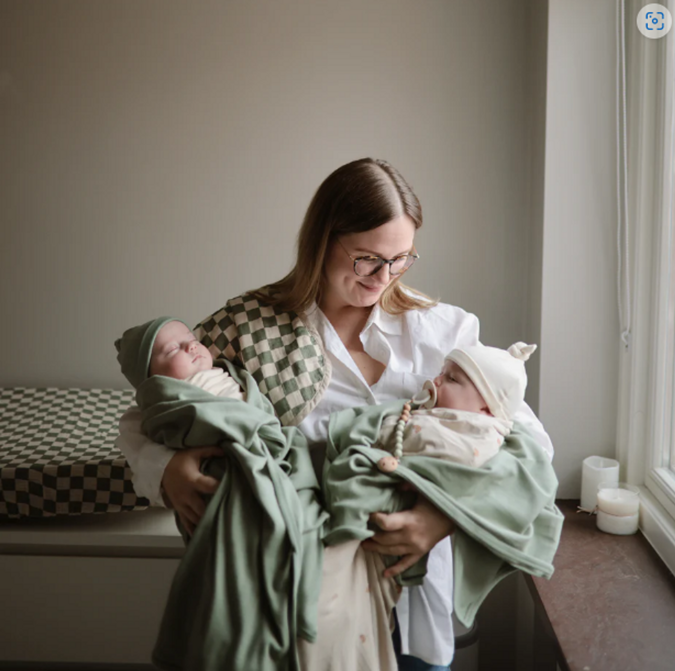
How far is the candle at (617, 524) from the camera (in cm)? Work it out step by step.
Endpoints: (596, 521), (638, 525)
True size ≈ 12.1 cm
Size in pixels = √((638 − 596)² + (525 − 521)²) = 42 px
Focal length ≈ 710 px
Depth = focal length × true size / size in pixels = 710 × 12.1 / 42 = 204.5 cm
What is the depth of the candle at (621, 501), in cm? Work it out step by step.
Endpoints: (597, 498), (639, 498)
True size ≈ 12.1 cm
Size in pixels = 639 − 597 = 42 px
Depth = focal length × true size / size in pixels = 710 × 12.1 / 42 = 204.5 cm
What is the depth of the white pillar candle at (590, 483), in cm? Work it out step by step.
Endpoints: (595, 455), (591, 511)
True size ≈ 17.3 cm
Size in pixels = √((595 − 591)² + (511 − 455)²) = 56 px
Depth = focal length × true size / size in pixels = 710 × 17.3 / 56 = 219.3 cm
